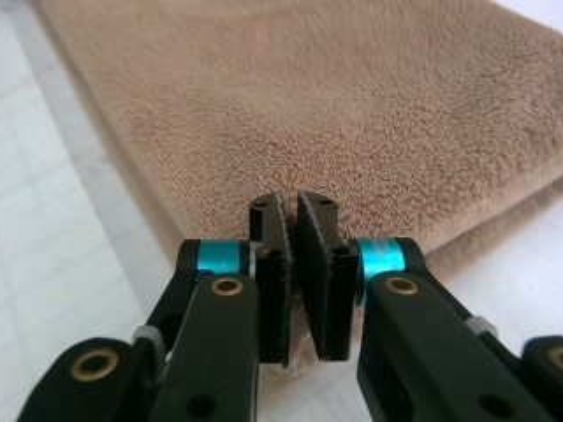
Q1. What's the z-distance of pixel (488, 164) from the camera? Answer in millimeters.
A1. 149 mm

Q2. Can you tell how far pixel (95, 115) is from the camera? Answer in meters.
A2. 0.20 m

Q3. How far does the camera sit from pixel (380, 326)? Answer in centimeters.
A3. 7 cm

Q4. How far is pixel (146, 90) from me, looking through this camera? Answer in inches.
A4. 8 in

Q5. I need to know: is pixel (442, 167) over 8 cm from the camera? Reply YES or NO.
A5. YES

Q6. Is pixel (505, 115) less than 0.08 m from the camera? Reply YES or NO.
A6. NO

